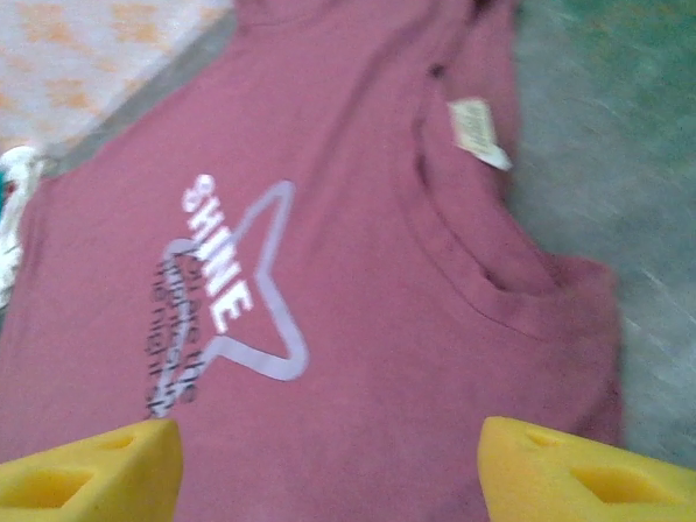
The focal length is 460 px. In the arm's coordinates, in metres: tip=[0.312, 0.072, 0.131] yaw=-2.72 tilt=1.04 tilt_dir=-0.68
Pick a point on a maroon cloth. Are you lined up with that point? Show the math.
Maroon cloth: at (282, 270)
Where the gripper would land if it went straight down: (509, 453)
Gap right in the image ~ -0.121 m
Gap up in the image ~ 0.109 m
Image right, in the arm's axes = (cos(yaw), sin(yaw)) = (cos(-2.72), sin(-2.72)) = (-0.912, -0.409)
Image up, in the arm's axes = (-sin(yaw), cos(yaw)) = (0.409, -0.912)
Move = gap right * image right + gap up * image up = -0.121 * (-0.912, -0.409) + 0.109 * (0.409, -0.912) = (0.155, -0.050) m
Goal = tip + move = (0.312, 0.072) + (0.155, -0.050) = (0.467, 0.022) m
Length of the move = sqrt(0.155**2 + (-0.050)**2) = 0.163 m
Lined up (within 0.02 m)? 0.163 >= 0.02, so no
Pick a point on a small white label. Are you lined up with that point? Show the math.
Small white label: at (471, 120)
Where the gripper would land if it went straight down: (509, 453)
Gap right in the image ~ 0.011 m (measured parallel to the ground, though from here the point appears left of the landing spot)
Gap up in the image ~ 0.153 m
Image right, in the arm's axes = (cos(yaw), sin(yaw)) = (cos(-2.72), sin(-2.72)) = (-0.912, -0.409)
Image up, in the arm's axes = (-sin(yaw), cos(yaw)) = (0.409, -0.912)
Move = gap right * image right + gap up * image up = 0.011 * (-0.912, -0.409) + 0.153 * (0.409, -0.912) = (0.053, -0.144) m
Goal = tip + move = (0.312, 0.072) + (0.053, -0.144) = (0.365, -0.072) m
Length of the move = sqrt(0.053**2 + (-0.144)**2) = 0.153 m
Lined up (within 0.02 m)? 0.153 >= 0.02, so no
